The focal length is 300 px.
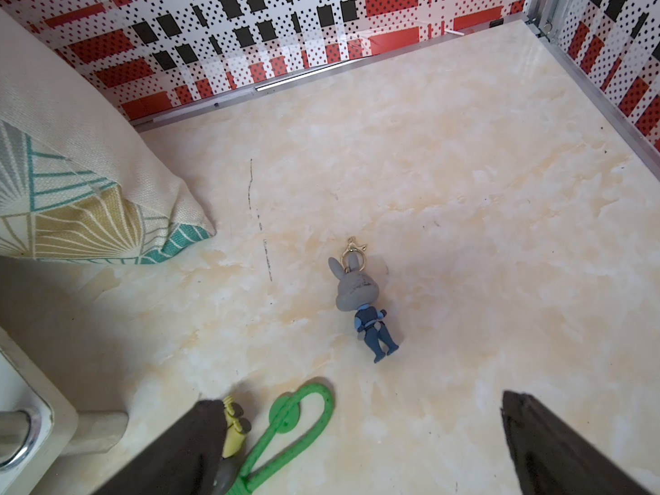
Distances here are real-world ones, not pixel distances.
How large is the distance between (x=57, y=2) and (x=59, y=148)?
0.856 feet

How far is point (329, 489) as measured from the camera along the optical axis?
0.201 m

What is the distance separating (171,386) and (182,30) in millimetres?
391

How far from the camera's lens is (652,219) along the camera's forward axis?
0.730ft

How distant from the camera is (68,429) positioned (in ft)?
0.668

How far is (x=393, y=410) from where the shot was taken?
0.694 ft

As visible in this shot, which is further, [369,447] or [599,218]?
[599,218]

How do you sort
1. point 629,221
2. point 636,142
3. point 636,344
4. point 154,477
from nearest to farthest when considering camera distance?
point 154,477 → point 636,344 → point 629,221 → point 636,142

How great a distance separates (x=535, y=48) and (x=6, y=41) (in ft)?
1.561

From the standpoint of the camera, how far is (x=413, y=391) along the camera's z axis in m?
0.213

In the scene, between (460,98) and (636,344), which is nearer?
(636,344)

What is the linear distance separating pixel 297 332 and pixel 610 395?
8.86 inches

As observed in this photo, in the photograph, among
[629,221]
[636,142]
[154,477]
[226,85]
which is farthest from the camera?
[226,85]

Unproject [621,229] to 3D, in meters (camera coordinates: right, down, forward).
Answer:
(0.240, -0.014, 0.226)

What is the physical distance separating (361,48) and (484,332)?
39.4 centimetres

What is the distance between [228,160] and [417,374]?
11.72 inches

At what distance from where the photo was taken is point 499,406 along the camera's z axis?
0.196 metres

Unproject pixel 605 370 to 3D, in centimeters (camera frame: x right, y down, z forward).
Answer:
(18.9, 7.8, 18.8)

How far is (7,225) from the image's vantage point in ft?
0.766

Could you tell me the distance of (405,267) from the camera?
25.7cm

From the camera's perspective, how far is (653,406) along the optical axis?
17.3cm

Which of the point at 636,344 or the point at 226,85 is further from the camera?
the point at 226,85

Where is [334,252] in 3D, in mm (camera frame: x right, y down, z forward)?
(6, 4, 281)
